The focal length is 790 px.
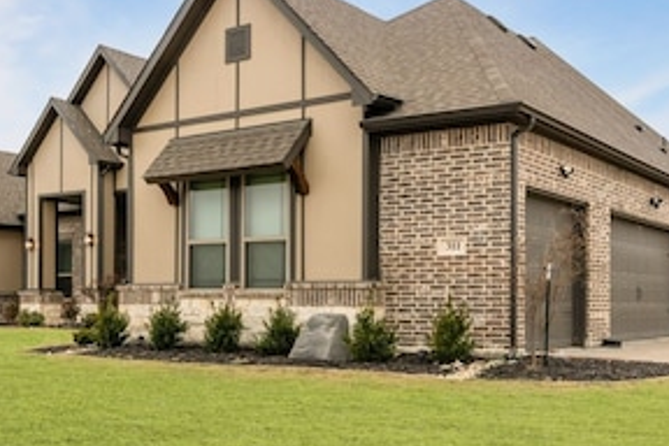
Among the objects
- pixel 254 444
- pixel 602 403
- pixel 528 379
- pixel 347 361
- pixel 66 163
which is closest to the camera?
pixel 254 444

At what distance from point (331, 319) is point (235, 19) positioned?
634cm

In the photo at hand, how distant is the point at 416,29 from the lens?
58.5 feet

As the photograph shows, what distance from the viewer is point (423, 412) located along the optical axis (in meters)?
8.28

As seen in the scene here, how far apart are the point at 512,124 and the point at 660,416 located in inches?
250

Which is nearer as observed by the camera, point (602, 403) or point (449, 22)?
point (602, 403)

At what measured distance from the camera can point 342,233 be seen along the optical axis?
14197 millimetres

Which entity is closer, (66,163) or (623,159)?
(623,159)

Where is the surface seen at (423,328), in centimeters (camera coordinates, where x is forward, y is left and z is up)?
(1347, -152, -182)

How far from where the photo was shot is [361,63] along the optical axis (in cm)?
1474

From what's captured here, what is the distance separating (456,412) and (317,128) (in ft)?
24.9

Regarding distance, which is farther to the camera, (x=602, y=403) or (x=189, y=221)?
(x=189, y=221)

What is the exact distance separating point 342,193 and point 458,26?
5.33 metres

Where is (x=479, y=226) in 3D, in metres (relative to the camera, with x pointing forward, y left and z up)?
(13.18, -2.38, -0.08)

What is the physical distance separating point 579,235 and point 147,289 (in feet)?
28.6

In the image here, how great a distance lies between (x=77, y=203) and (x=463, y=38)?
14.1 meters

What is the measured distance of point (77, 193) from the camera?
79.7ft

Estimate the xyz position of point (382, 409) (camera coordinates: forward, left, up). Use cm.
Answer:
(843, -51, -203)

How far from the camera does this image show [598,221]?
53.5 feet

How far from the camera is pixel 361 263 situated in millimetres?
13881

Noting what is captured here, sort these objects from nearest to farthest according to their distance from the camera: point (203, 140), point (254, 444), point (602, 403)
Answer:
point (254, 444) → point (602, 403) → point (203, 140)

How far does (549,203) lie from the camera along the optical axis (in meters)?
14.6

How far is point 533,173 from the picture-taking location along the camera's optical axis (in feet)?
44.9
